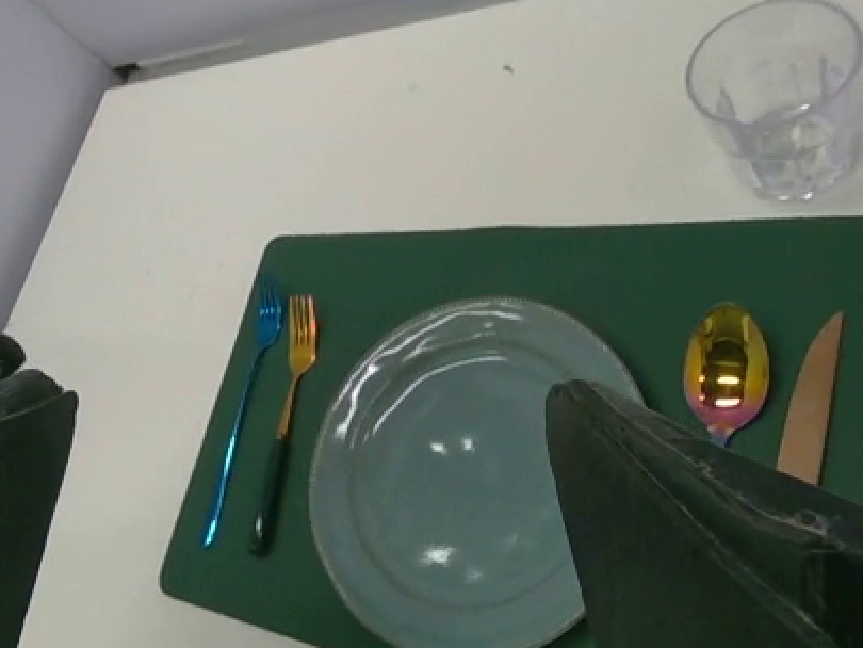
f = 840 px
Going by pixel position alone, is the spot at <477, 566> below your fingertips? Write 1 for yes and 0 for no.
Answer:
1.
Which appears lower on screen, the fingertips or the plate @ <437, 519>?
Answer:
The plate @ <437, 519>.
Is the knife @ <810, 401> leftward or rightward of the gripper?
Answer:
Right.
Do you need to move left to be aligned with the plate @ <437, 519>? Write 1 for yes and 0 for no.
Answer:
0
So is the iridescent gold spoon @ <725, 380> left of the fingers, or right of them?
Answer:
Right.
